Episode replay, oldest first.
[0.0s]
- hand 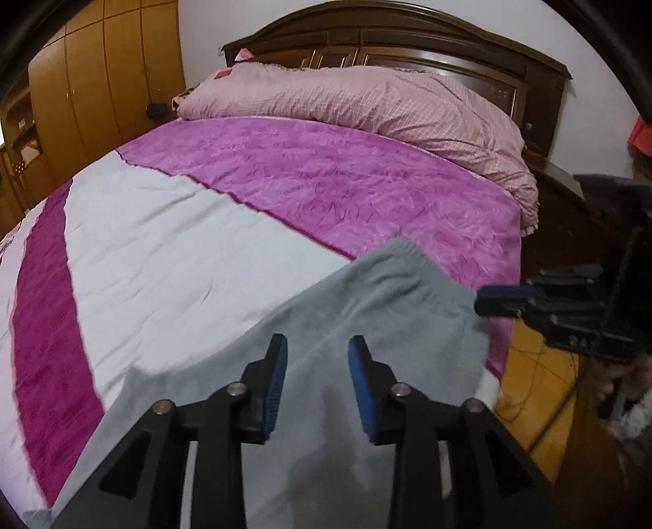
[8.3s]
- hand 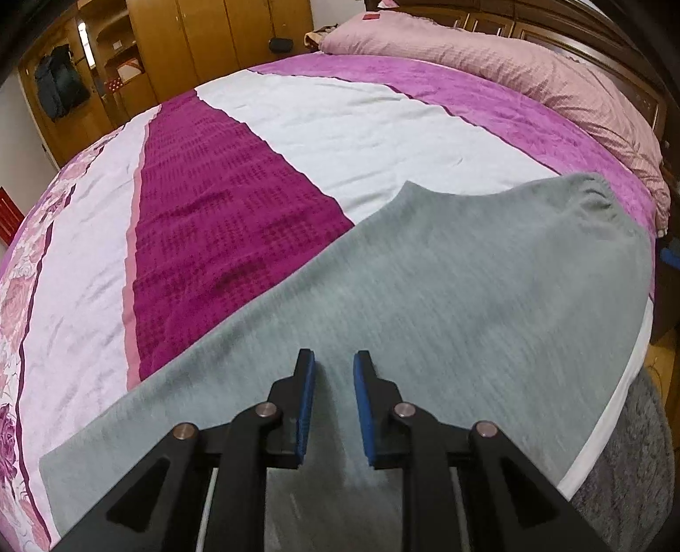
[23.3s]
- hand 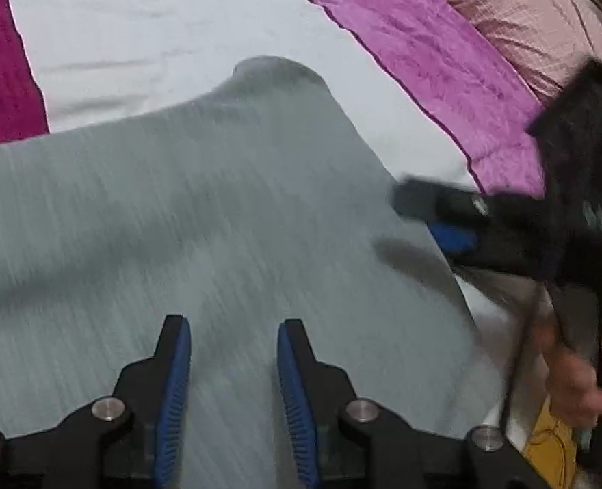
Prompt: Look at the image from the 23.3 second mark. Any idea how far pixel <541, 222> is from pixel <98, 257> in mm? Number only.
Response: 168

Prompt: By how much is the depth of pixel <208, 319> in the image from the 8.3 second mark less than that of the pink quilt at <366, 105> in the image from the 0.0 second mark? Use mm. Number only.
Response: 368

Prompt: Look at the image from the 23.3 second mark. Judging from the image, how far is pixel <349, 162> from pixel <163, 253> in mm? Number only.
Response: 116

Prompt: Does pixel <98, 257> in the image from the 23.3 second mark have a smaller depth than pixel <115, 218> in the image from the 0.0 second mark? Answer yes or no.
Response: Yes.

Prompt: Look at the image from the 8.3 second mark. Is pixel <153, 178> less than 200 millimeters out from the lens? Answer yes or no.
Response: No.

